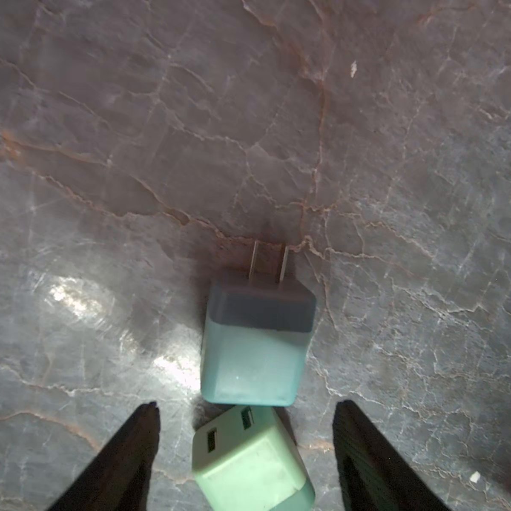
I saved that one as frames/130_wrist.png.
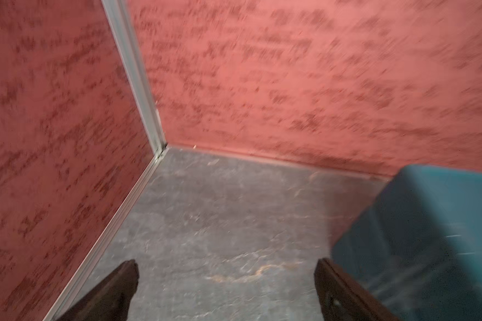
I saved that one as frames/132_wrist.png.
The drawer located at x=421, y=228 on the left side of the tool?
No
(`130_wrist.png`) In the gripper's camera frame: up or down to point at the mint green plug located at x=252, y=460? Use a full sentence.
In the camera picture, the jaws need to travel toward the mint green plug located at x=252, y=460 by going down.
